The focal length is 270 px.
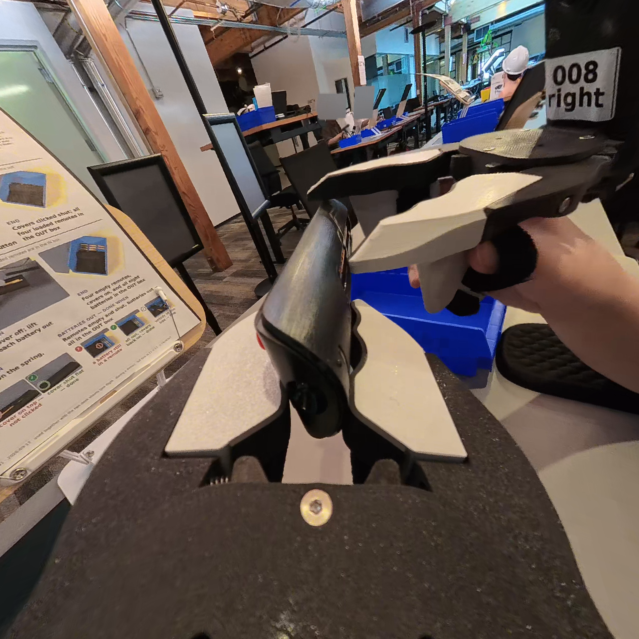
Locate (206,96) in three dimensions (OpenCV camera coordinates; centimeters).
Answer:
(-196.4, -389.1, 467.4)

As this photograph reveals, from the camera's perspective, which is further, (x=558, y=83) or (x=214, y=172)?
(x=214, y=172)

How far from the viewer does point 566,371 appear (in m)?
0.34

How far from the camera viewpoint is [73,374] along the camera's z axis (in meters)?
0.32

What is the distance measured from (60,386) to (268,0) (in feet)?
18.59

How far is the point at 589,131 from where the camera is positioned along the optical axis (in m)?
0.14

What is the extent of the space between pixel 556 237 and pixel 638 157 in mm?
51

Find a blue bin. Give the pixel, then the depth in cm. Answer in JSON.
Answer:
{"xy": [432, 328], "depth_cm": 35.8}

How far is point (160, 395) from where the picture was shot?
75mm

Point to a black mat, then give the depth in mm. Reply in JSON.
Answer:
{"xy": [553, 366], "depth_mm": 348}

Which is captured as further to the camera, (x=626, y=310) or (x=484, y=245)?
(x=626, y=310)

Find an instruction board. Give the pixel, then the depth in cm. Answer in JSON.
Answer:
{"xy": [69, 294], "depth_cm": 32.5}

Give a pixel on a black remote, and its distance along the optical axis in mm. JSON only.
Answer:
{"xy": [311, 263], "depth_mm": 94}

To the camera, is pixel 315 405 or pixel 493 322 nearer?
pixel 315 405

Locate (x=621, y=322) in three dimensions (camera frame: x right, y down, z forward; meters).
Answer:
(0.209, 0.002, 0.185)

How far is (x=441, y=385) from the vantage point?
0.265 ft

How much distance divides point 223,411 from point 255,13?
7.56 metres

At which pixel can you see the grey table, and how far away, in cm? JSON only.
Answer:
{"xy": [570, 484], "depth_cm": 26.5}

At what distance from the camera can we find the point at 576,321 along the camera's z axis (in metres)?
0.19

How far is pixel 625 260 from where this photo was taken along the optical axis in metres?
0.51

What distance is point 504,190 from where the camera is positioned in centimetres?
11.4

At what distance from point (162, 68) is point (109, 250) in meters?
5.64
